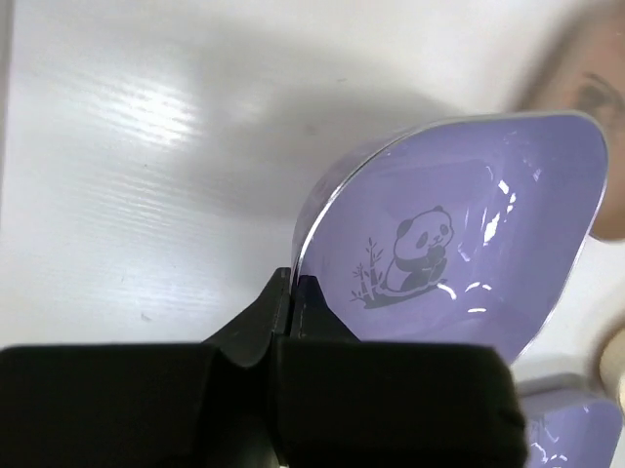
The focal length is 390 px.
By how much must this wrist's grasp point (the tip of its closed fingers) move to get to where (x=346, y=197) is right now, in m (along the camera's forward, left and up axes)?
(0.004, -0.019, 0.033)

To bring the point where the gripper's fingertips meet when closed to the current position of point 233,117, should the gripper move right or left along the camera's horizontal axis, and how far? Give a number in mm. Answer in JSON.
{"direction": "left", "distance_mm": 38}

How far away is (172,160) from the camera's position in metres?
0.21

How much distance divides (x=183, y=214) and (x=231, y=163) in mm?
42

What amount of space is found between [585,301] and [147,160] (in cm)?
36.4

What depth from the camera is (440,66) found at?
0.767 feet

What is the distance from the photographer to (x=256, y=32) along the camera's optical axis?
0.668 feet

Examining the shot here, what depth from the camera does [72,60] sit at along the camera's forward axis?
0.19 m

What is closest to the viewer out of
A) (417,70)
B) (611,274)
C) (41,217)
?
(41,217)

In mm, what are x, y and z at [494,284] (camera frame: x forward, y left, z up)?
(202, -96, -25)

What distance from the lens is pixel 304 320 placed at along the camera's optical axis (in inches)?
3.72

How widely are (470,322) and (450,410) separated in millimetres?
192

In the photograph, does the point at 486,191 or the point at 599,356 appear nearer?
the point at 486,191

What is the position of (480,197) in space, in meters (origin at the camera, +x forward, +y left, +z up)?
(0.180, -0.079, 0.019)

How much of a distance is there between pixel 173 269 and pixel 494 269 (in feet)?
0.60

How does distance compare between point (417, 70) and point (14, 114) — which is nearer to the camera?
point (14, 114)

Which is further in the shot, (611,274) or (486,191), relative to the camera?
(611,274)

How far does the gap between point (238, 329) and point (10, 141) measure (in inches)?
7.29

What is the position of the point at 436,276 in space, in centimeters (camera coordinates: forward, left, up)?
(19.5, -6.3, -2.0)

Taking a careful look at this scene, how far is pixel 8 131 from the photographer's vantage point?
19.1 cm

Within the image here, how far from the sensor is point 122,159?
208 mm

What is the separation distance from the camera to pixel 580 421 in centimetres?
36.9

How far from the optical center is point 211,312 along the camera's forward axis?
0.25 meters

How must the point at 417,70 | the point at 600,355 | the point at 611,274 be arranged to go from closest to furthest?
1. the point at 417,70
2. the point at 611,274
3. the point at 600,355

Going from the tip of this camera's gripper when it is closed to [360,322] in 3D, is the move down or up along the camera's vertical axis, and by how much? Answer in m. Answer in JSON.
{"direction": "down", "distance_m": 0.024}

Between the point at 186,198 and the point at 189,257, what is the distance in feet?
0.12

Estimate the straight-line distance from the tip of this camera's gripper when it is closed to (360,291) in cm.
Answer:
4.2
